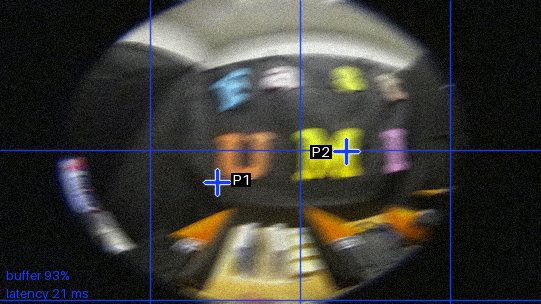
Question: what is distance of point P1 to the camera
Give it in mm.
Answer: 670

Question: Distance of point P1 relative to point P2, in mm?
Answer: 699

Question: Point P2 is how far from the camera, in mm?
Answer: 603

